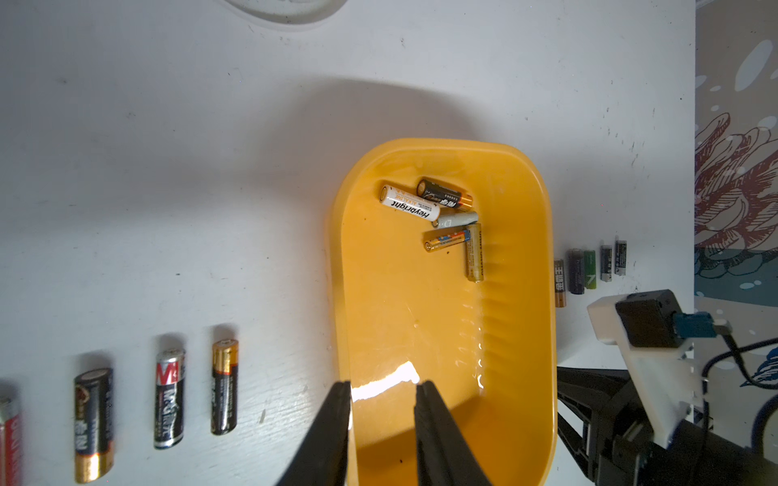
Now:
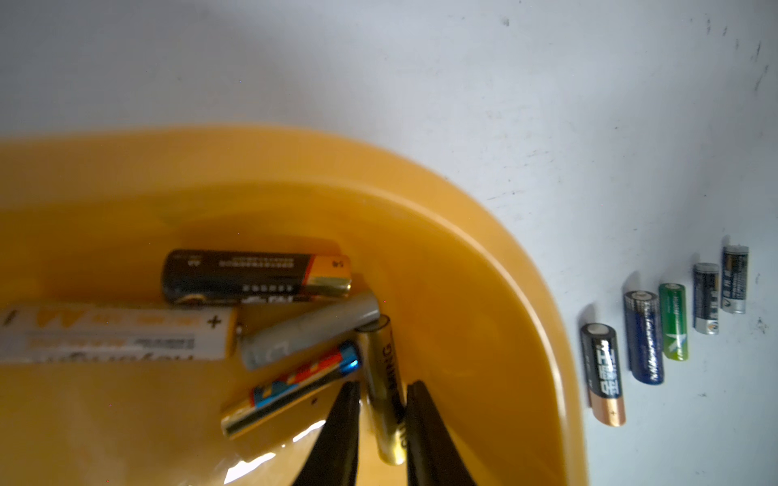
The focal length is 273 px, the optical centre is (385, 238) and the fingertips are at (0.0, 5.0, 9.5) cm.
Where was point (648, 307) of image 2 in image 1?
[577, 253]
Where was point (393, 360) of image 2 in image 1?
[481, 238]
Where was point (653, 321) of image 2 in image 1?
[580, 261]
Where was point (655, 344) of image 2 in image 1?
[580, 272]
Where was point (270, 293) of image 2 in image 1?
[450, 199]
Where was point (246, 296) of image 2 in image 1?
[444, 199]
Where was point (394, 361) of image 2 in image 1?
[481, 238]
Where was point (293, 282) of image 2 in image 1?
[457, 198]
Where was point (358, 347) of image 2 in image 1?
[469, 231]
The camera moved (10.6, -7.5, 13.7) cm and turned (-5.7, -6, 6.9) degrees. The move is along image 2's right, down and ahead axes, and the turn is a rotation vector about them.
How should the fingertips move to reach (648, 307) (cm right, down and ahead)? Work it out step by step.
Match in image 1: (577, 253)
Lens distortion: small
With the camera's turn undone = (577, 253) rotated by (5.7, 6, -6.9) degrees = (623, 199)
Shift in y = 199 − 307 = -108 px
Pixels from centre = 199 − 238 = -39 px
Depth = (focal length × move down − pixels from centre × move ahead) ÷ shift = (273 × (-7.5) − (-39) × 13.7) ÷ (-108) = (-2047.5 − (-534.3)) ÷ (-108) = -1513.2 ÷ (-108) = 14.0 cm
Right of the camera ≈ 13.5 cm
Down from the camera ≈ 3.4 cm
Offset = (right, down, depth) − fingertips = (13.5, 3.4, 14.0) − (0.0, 5.0, 9.5) = (13.5, -1.6, 4.5) cm
Between the fingers? no
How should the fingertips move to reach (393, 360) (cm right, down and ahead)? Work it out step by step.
Match in image 1: (481, 238)
Lens distortion: small
With the camera's turn undone = (481, 238) rotated by (5.7, 6, -6.9) degrees = (513, 196)
Shift in y = 196 − 360 = -164 px
Pixels from centre = 196 − 238 = -42 px
Depth = (focal length × move down − pixels from centre × move ahead) ÷ shift = (273 × (-7.5) − (-42) × 13.7) ÷ (-164) = (-2047.5 − (-575.4)) ÷ (-164) = -1472.1 ÷ (-164) = 9.0 cm
Right of the camera ≈ 0.3 cm
Down from the camera ≈ 3.8 cm
Offset = (right, down, depth) − fingertips = (0.3, 3.8, 9.0) − (0.0, 5.0, 9.5) = (0.3, -1.2, -0.5) cm
Between the fingers? maybe
